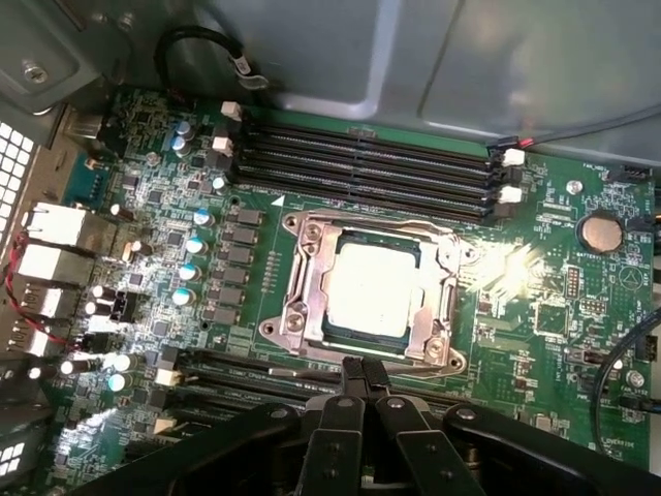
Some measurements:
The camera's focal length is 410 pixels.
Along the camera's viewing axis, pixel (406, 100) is 200 millimeters out.
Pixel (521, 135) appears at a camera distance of 210 millimeters.
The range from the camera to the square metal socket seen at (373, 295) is 198 millimeters.
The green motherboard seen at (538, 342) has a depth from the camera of 201 millimeters.
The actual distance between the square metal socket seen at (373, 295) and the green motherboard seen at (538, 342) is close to 86 millimeters.
